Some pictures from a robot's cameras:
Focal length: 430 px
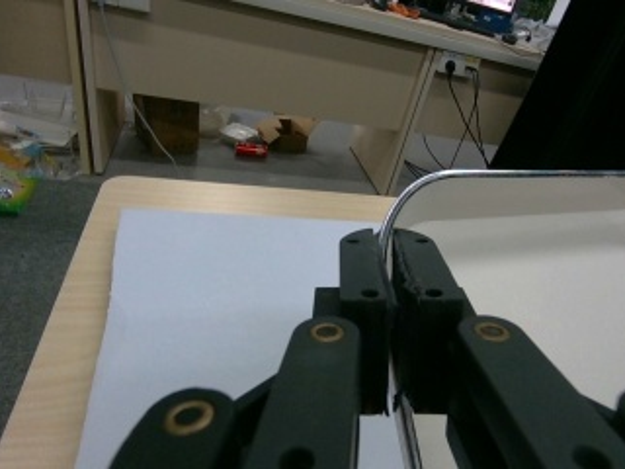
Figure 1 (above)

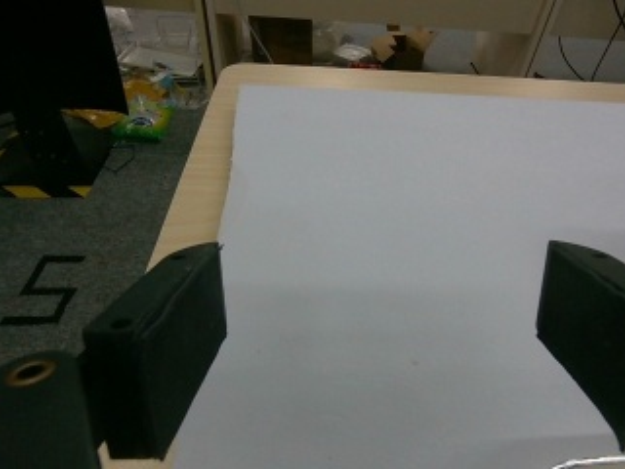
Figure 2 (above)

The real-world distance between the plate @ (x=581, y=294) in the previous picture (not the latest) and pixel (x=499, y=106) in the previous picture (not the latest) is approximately 6ft.
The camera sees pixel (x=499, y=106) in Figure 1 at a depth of 6ft.
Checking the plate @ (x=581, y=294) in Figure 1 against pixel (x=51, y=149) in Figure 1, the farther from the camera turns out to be pixel (x=51, y=149) in Figure 1.
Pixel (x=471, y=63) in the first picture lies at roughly 5ft from the camera.
